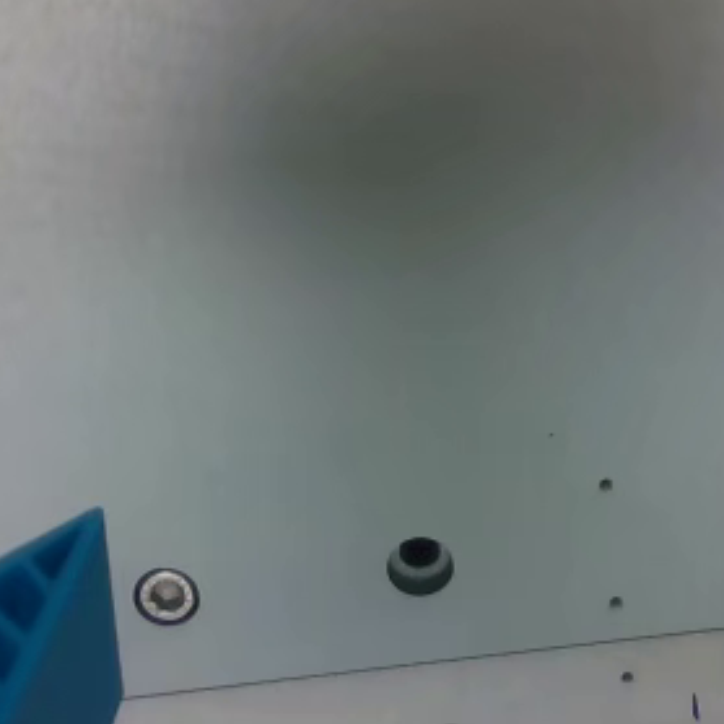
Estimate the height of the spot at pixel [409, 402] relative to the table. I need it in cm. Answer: approximately 0.0 centimetres
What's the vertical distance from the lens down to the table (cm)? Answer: approximately 38.3 centimetres
